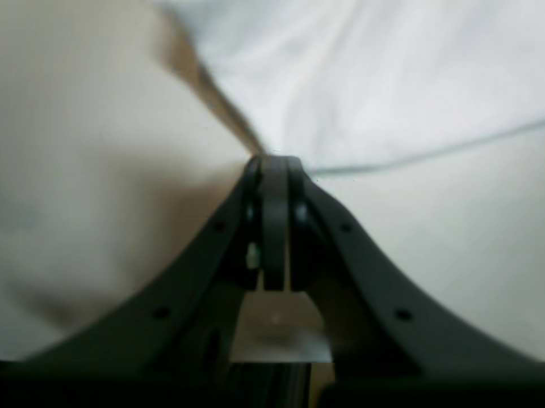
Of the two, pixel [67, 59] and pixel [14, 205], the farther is pixel [14, 205].
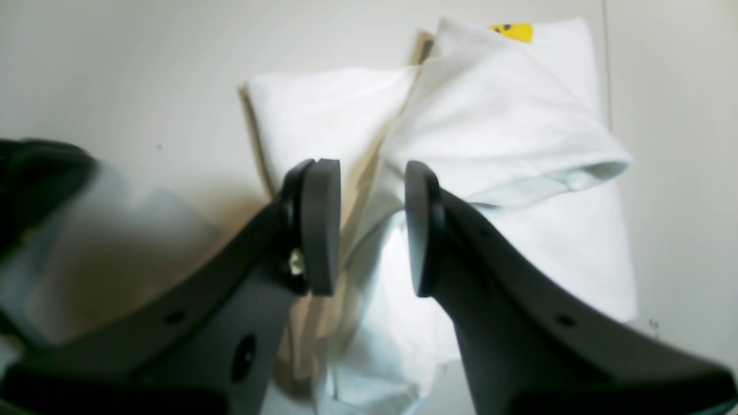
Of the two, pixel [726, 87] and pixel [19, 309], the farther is pixel [726, 87].
